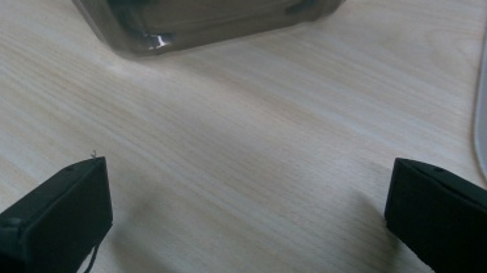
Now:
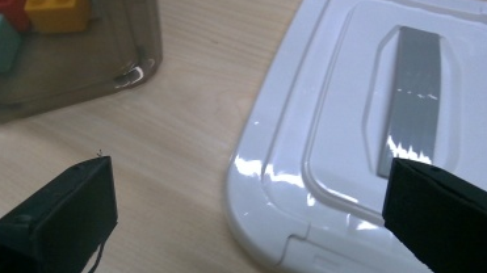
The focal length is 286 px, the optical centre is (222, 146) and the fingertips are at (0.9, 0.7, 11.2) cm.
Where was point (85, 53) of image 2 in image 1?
out of view
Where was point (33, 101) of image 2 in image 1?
[185, 32]
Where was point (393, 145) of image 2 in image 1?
out of view
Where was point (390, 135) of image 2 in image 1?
out of view
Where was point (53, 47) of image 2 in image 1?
out of view
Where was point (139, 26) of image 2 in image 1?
out of view
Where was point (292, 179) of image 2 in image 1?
out of view
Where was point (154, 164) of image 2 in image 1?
[362, 117]
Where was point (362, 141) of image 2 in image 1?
out of view
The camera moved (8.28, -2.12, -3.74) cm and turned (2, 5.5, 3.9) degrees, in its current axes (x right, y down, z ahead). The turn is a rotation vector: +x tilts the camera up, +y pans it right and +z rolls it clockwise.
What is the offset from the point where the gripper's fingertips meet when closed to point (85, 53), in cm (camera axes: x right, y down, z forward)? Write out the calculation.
Match in image 1: out of view, so can't triangulate
Depth by eye ~ 19.1 cm
Right of the camera = (x - centre x) * depth / focal length = (85 - 222) * 19.1 / 286 = -9.1 cm
Down from the camera = (y - centre y) * depth / focal length = (53 - 146) * 19.1 / 286 = -6.2 cm
Offset = (right, down, depth) - fingertips = (-9.1, -6.2, 19.1) - (0.9, 0.7, 11.2) = (-10.0, -6.9, 7.9) cm
If I closed now, would that point be between the fingertips? no
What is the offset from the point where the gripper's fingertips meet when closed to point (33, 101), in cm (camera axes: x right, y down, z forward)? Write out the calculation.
Match in image 1: (185, 32)
Lens distortion: small
With the camera's turn undone = (185, 32) rotated by (-2, -5.5, -3.9) degrees = (150, 45)
Shift in x = 150 - 33 = 117 px
Pixels from centre = 150 - 222 = -72 px
Depth = (focal length * move right - pixels from centre * move ahead) / shift = (286 * 8.28 - (-72) * (-3.74)) / 117 = (2368.08 - 269.28) / 117 = 2098.8 / 117 = 17.9 cm
Right of the camera = (x - centre x) * depth / focal length = (33 - 222) * 17.9 / 286 = -11.8 cm
Down from the camera = (y - centre y) * depth / focal length = (101 - 146) * 17.9 / 286 = -2.8 cm
Offset = (right, down, depth) - fingertips = (-11.8, -2.8, 17.9) - (0.9, 0.7, 11.2) = (-12.7, -3.5, 6.7) cm
If I closed now, would that point be between the fingertips? no
